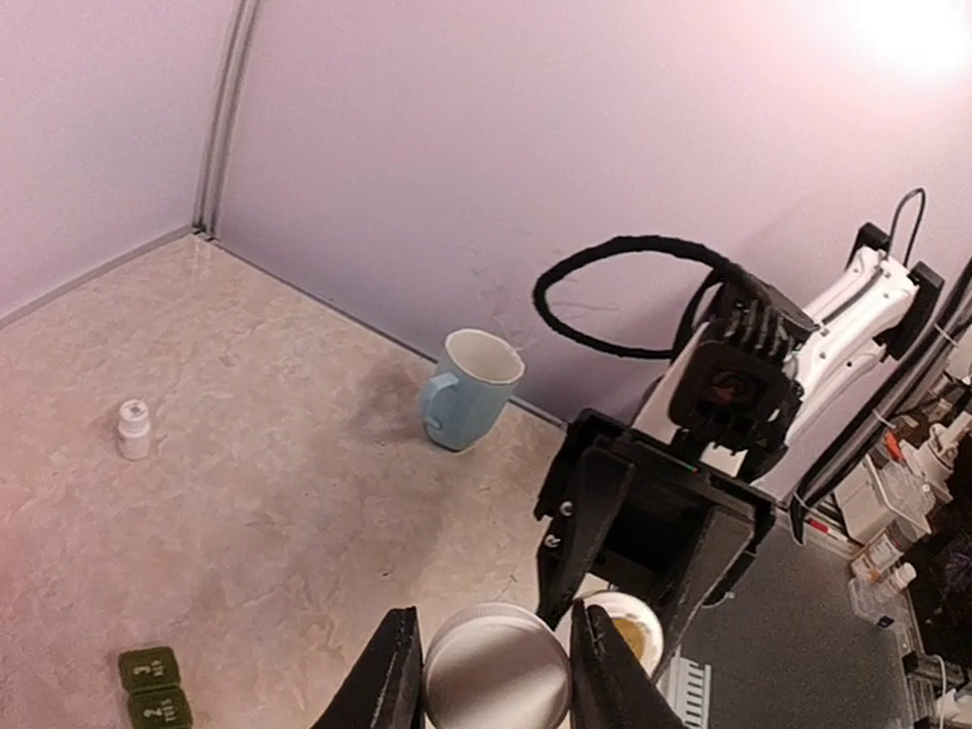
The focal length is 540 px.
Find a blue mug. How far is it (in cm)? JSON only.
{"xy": [468, 388], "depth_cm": 50.3}
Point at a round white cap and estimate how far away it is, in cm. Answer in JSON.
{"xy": [494, 669], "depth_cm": 8.5}
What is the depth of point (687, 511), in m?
0.202
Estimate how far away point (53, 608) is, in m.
0.273
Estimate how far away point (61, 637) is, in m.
0.261
